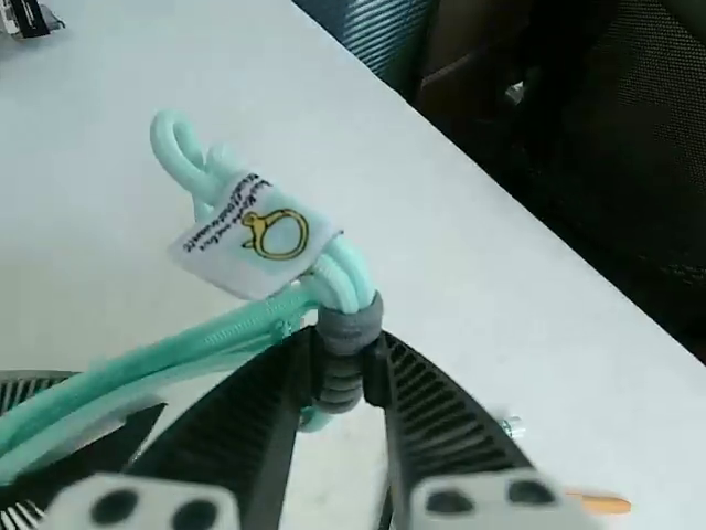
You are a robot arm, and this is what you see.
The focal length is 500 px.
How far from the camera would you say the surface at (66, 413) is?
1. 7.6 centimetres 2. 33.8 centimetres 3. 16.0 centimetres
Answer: 3.
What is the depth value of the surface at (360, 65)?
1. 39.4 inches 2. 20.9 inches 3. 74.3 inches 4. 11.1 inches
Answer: 2.
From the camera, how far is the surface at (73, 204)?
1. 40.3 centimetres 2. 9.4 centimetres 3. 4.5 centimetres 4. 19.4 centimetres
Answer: 1.
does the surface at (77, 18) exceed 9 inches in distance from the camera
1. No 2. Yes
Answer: 2.
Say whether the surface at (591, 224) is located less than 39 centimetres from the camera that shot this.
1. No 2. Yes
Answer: 1.
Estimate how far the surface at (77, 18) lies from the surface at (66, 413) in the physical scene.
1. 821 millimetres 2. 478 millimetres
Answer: 2.
